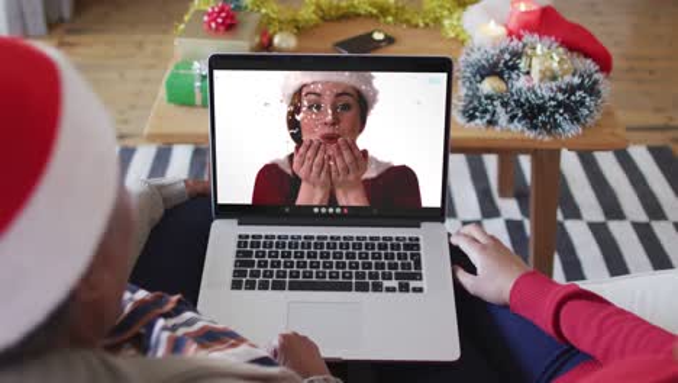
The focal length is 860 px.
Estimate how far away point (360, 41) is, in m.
1.719
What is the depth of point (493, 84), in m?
1.478
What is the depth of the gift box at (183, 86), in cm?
150.3
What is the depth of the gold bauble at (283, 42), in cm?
167.7
